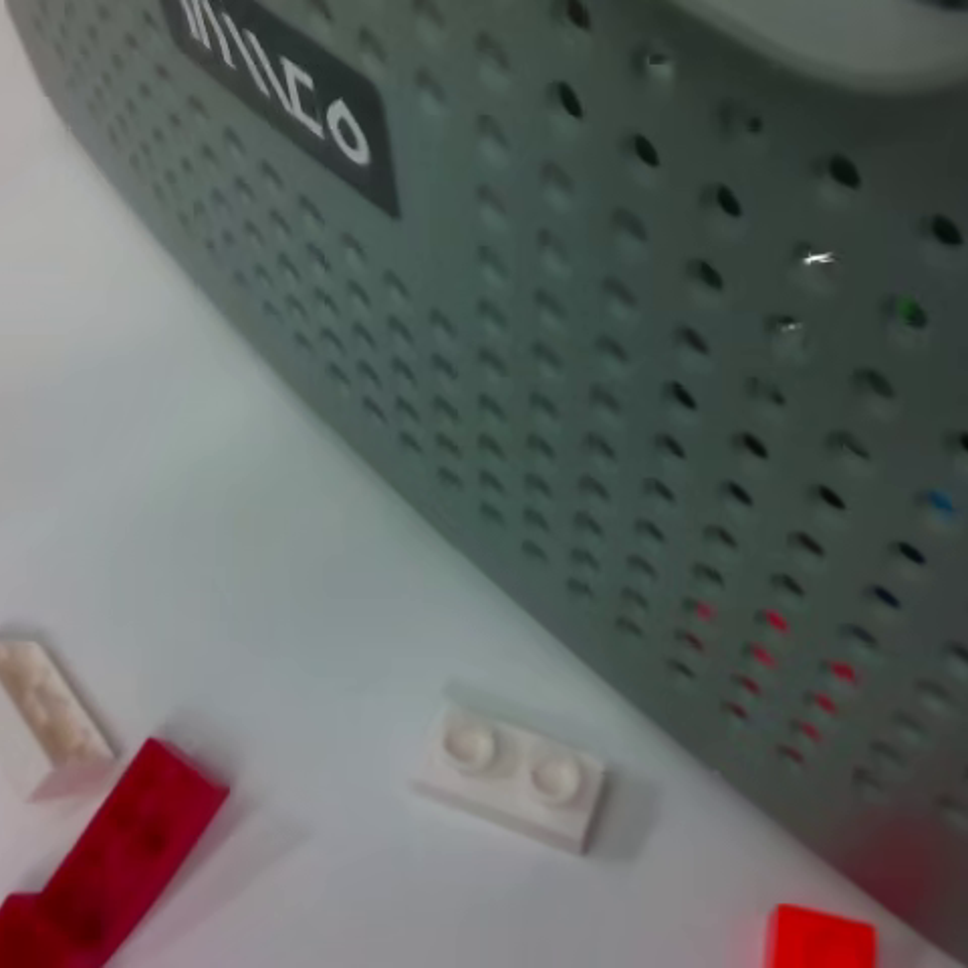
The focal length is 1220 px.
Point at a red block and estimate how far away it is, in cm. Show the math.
Pixel: (807, 938)
Opposite edges: (769, 936), (876, 936)
Size in pixels = 876 - 769 = 107 px
Real size ≈ 1.7 cm
Depth = focal length * real size / size in pixels = 1220 * 1.7 / 107 = 19.4 cm
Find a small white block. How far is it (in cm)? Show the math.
Pixel: (489, 767)
Opposite edges: (429, 744), (596, 810)
Size in pixels = sqrt((596 - 429)^2 + (810 - 744)^2) = 180 px
Real size ≈ 3.2 cm
Depth = focal length * real size / size in pixels = 1220 * 3.2 / 180 = 21.7 cm
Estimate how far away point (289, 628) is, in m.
0.236
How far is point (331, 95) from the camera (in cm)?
15.6
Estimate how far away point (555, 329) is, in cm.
15.1
